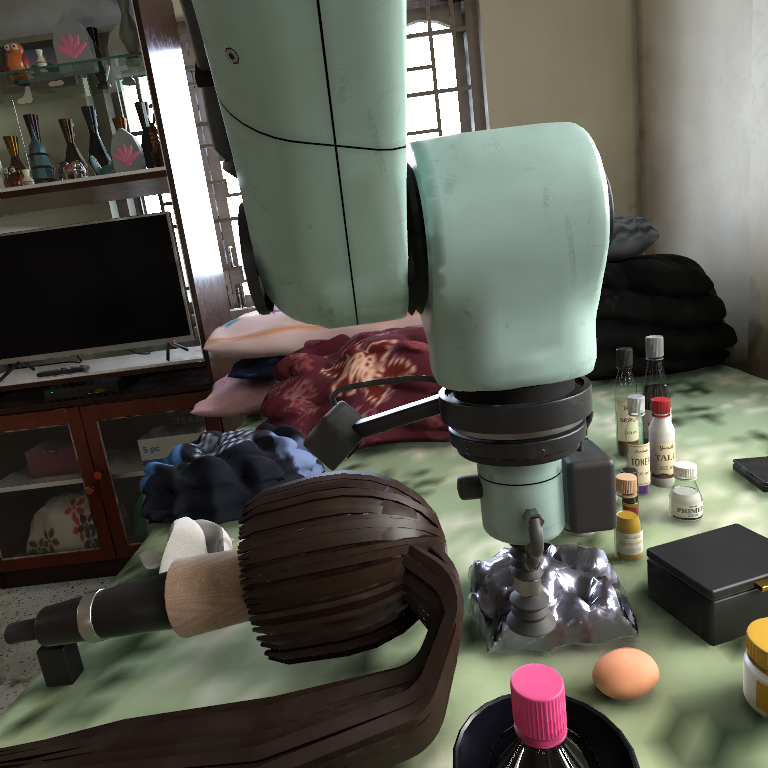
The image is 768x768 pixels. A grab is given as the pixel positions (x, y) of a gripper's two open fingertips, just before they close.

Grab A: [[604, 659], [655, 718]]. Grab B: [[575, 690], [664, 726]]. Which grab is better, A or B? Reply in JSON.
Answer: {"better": "A", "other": "slips"}

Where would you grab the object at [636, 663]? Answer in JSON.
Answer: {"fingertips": [[583, 673], [671, 702]]}

